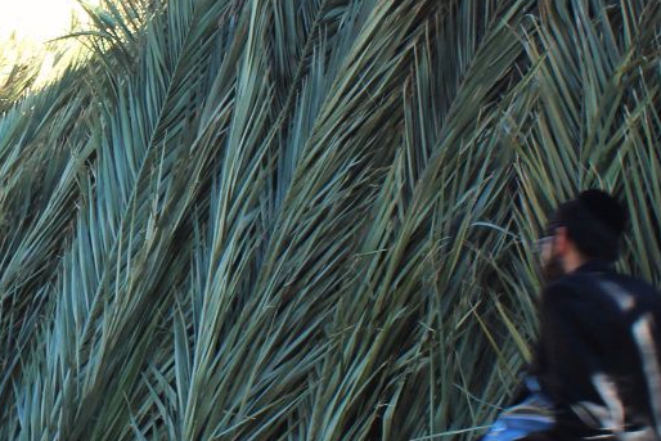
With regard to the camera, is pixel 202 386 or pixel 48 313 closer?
pixel 202 386

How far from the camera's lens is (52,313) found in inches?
230

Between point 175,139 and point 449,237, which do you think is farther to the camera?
point 175,139

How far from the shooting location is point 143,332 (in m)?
5.39

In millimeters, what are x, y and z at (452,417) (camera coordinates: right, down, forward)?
(354, 574, 4572)

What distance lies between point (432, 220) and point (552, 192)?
39cm

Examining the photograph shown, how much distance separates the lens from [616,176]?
15.3ft

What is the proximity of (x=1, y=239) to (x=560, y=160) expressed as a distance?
8.55 ft

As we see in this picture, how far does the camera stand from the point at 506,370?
453 centimetres

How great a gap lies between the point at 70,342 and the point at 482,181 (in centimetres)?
163

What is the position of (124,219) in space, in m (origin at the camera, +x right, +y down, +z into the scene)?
(-0.75, -0.01, 5.70)

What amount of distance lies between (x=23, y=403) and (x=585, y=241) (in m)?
2.62

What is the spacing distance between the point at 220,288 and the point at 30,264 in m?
1.31

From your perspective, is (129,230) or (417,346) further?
(129,230)

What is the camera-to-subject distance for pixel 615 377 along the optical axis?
11.3 feet

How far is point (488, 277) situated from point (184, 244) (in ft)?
4.15

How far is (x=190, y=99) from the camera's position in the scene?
5.93m

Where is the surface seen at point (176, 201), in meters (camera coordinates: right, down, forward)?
(-0.55, -0.07, 5.55)

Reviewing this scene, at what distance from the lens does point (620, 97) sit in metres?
4.78

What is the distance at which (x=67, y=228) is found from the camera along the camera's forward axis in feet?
20.5

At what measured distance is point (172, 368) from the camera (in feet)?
17.2
